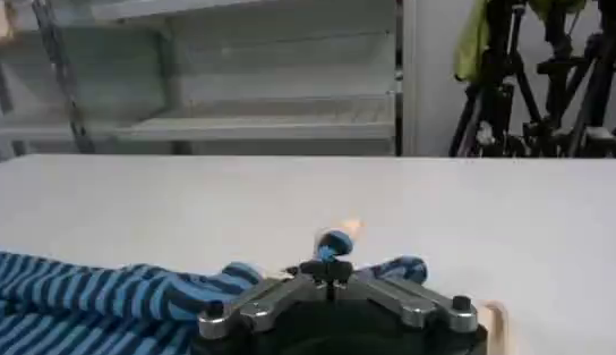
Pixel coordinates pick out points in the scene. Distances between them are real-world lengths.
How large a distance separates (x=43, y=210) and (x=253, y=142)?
1.02 meters

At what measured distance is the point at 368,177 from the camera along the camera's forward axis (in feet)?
1.62

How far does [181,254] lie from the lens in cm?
36.0

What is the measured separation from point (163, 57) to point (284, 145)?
0.59 metres

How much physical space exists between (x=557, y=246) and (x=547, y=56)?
3.761ft

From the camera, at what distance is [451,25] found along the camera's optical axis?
1.28 m

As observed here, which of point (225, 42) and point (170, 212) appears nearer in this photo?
point (170, 212)

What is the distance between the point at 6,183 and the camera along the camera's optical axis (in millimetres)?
631

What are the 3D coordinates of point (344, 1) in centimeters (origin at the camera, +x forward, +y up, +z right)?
(123.7, 57.3, 12.1)

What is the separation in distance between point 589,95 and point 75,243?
1141mm

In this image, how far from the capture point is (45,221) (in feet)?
1.52

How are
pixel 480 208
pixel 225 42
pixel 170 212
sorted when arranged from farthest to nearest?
pixel 225 42 → pixel 170 212 → pixel 480 208

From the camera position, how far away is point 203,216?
435 millimetres

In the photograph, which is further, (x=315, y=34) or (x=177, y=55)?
(x=177, y=55)

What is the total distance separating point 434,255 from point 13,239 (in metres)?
0.45

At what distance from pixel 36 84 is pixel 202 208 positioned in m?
1.77

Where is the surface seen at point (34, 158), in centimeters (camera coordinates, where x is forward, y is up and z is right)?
(77.0, 3.9, -55.6)

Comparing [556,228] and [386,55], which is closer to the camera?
[556,228]

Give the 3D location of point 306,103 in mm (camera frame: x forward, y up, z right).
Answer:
(1310, 253, -5)

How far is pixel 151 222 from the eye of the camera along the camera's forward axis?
0.43 meters

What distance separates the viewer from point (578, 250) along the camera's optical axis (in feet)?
0.99

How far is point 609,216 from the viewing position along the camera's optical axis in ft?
1.14

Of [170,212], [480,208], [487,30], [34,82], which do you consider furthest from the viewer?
[34,82]
